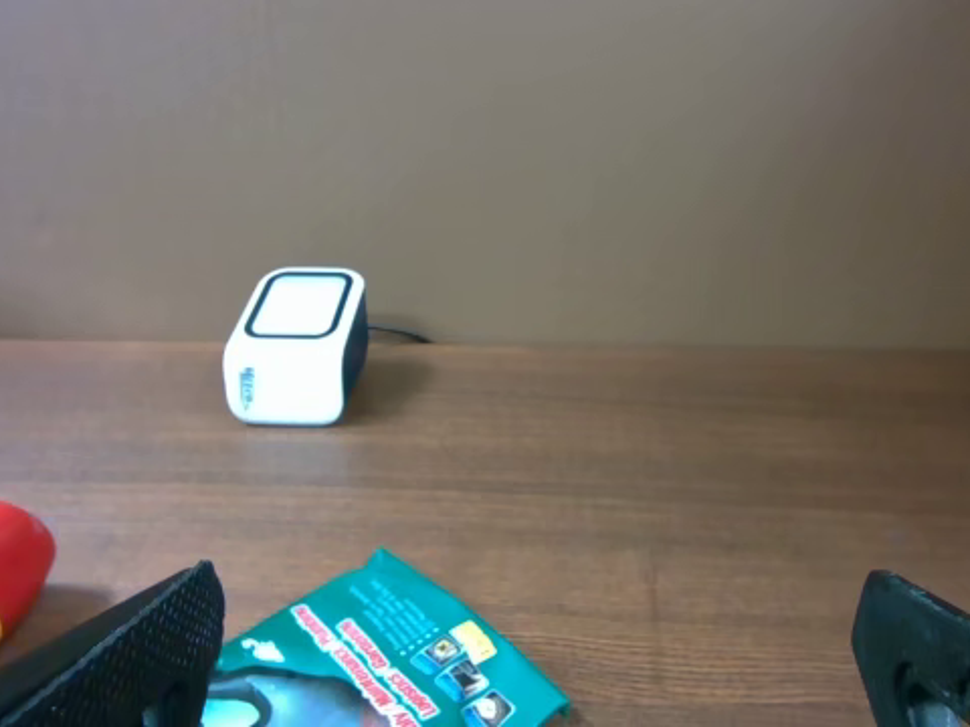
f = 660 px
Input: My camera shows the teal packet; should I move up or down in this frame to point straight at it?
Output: Down.
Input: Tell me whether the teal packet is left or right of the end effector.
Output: Left.
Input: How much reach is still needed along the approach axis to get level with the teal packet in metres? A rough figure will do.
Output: About 0.13 m.
